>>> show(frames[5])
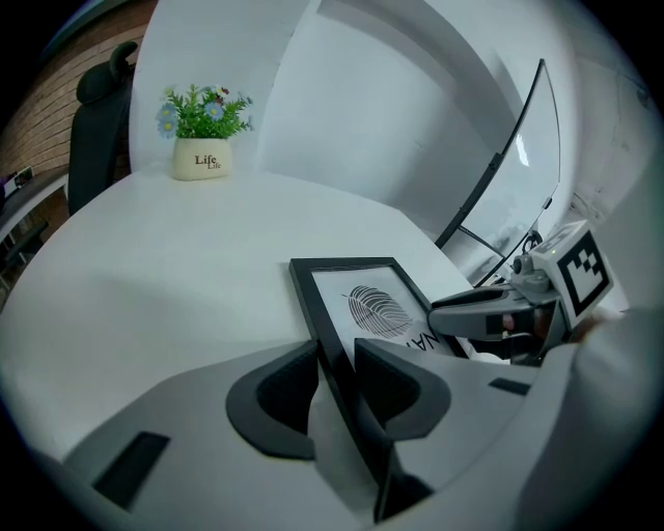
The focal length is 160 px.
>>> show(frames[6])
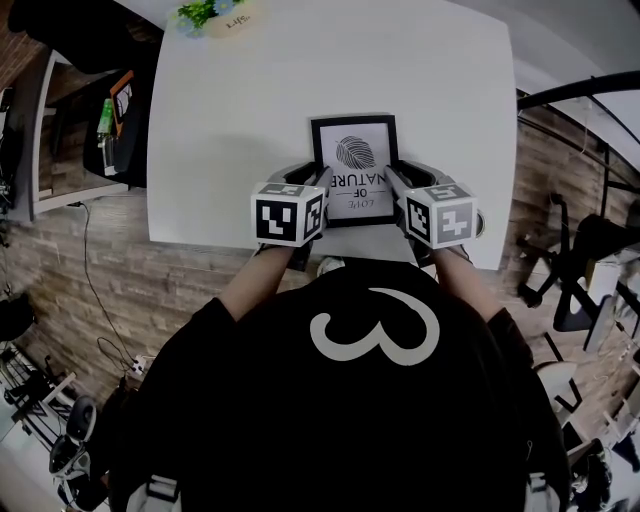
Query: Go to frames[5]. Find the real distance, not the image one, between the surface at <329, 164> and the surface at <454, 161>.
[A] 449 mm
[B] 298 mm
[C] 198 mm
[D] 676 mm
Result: [D]
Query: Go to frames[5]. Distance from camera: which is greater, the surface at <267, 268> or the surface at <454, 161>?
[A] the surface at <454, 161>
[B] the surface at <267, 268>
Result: [A]
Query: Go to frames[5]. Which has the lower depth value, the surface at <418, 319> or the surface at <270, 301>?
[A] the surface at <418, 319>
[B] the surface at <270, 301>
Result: [B]
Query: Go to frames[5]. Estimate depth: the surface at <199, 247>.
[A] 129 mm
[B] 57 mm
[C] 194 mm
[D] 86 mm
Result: [A]
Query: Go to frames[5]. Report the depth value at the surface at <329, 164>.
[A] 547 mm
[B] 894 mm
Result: [A]
